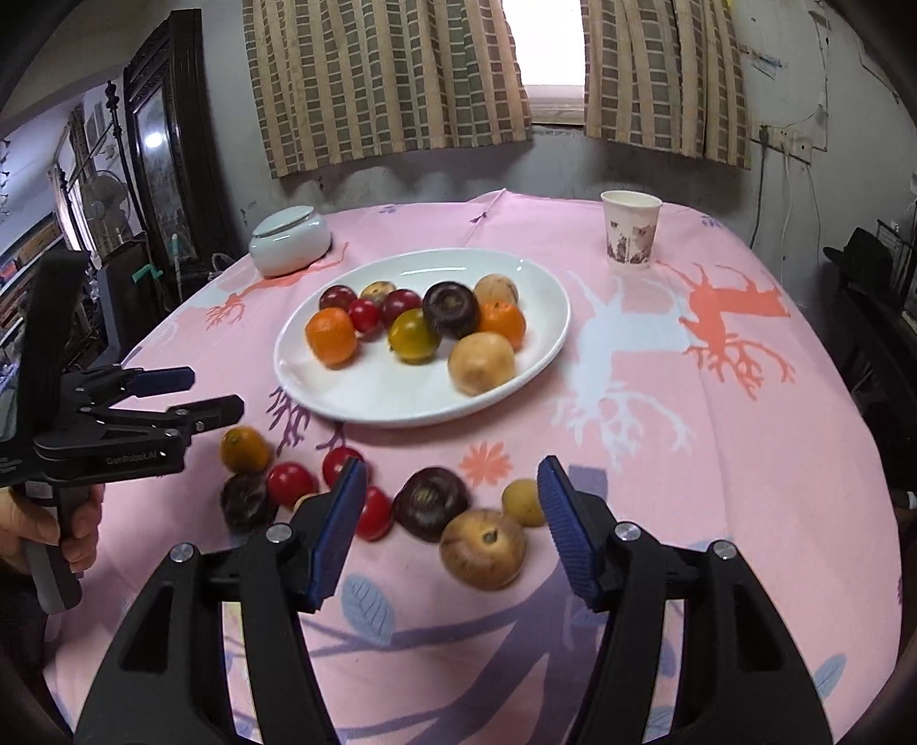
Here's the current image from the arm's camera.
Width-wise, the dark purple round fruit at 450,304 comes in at 4 cm.
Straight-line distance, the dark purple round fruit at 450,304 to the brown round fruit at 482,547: 16 cm.
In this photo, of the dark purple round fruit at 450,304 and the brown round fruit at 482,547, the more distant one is the dark purple round fruit.
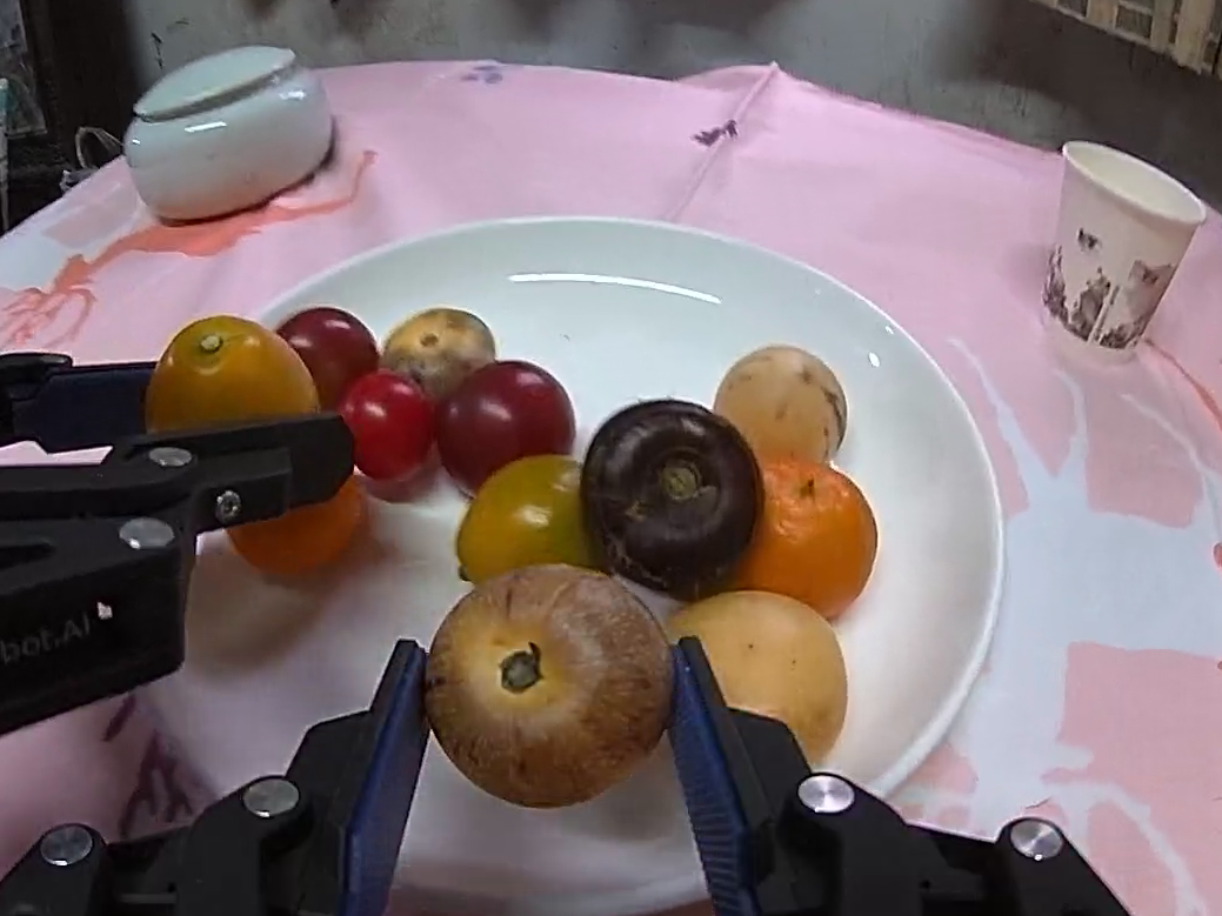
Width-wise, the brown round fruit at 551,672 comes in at 4 cm.
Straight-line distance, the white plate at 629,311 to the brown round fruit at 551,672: 19 cm.
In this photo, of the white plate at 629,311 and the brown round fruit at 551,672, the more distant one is the white plate.
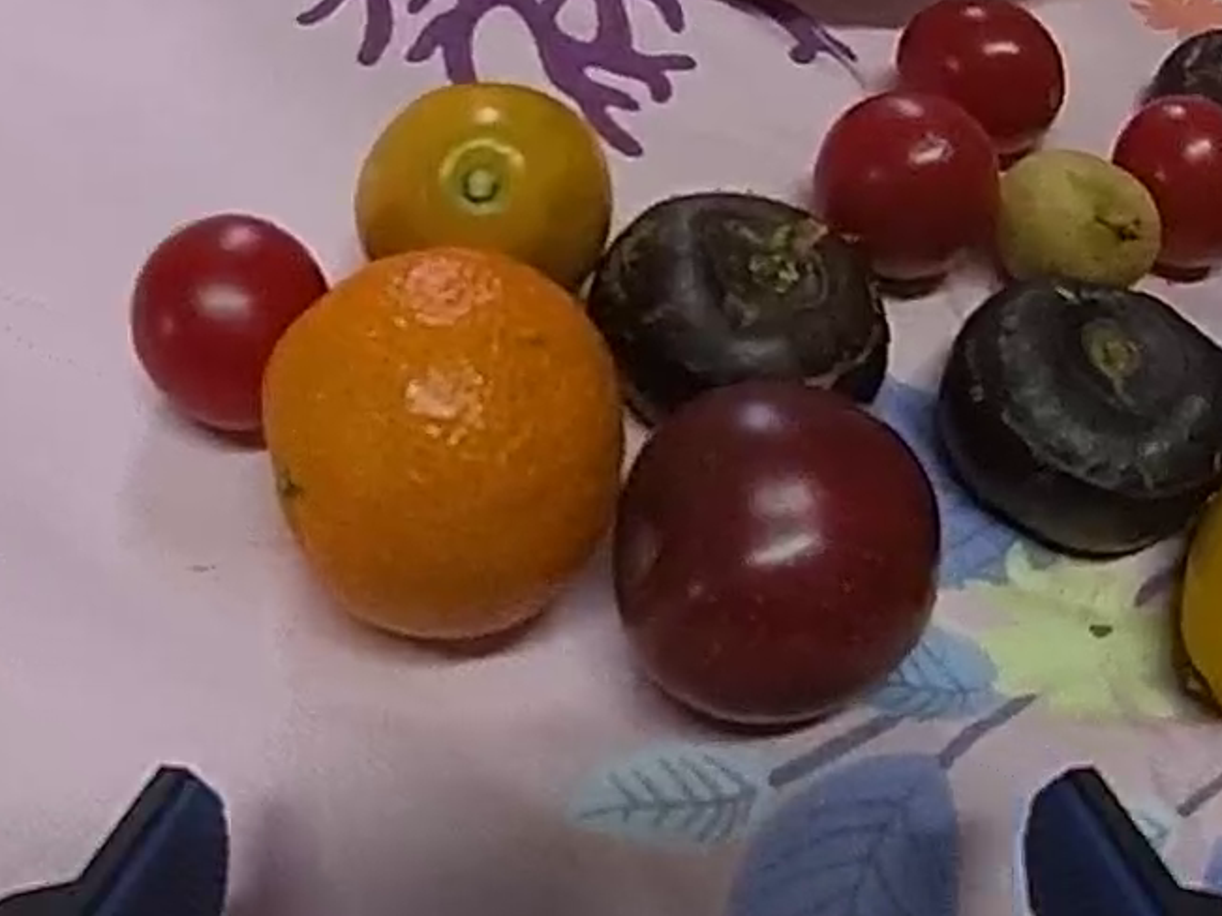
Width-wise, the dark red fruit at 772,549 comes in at 4 cm.
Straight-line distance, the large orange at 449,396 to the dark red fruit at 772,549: 4 cm.
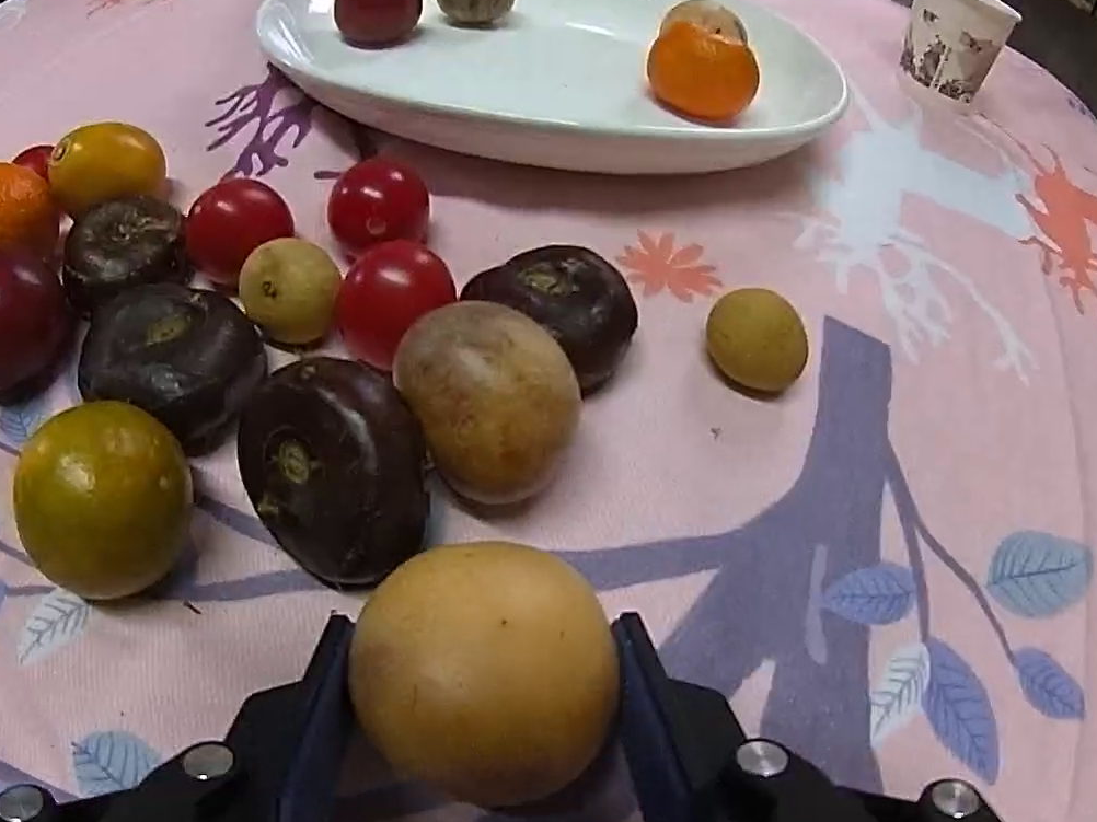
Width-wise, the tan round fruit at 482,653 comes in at 4 cm.
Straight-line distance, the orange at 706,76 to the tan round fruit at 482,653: 22 cm.
